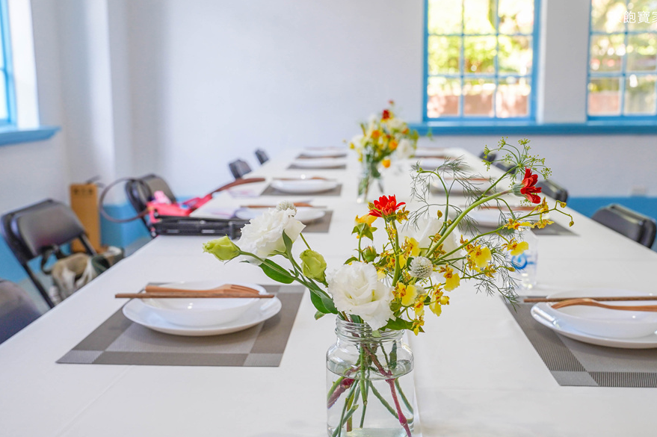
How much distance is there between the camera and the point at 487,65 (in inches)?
222

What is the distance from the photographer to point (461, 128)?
5.46 metres

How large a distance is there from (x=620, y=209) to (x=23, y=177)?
3701mm

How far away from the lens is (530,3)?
547cm

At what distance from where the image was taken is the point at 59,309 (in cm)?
141

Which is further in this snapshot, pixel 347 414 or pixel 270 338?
pixel 270 338

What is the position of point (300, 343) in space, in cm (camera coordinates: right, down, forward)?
(-5, 23, 119)

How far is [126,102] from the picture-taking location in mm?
5520

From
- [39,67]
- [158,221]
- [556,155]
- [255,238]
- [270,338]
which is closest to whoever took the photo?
[255,238]

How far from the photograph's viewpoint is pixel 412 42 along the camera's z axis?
17.9 feet

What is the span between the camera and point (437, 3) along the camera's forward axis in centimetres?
554

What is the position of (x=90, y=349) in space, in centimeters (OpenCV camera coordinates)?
(-43, 24, 116)

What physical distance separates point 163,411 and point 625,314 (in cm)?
88

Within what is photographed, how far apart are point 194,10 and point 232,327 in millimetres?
4869

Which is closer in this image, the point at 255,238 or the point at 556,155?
the point at 255,238

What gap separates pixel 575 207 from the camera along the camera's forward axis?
5.51 metres

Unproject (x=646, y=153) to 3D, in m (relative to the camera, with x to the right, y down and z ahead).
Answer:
(2.69, -0.55, 5.36)

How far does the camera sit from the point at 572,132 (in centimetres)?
536

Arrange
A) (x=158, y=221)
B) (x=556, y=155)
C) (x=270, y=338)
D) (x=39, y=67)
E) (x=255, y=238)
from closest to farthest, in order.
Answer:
(x=255, y=238)
(x=270, y=338)
(x=158, y=221)
(x=39, y=67)
(x=556, y=155)

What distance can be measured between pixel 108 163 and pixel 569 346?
4.59 m

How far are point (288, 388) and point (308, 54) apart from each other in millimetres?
4833

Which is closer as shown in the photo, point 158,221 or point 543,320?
point 543,320

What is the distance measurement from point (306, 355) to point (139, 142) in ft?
16.4
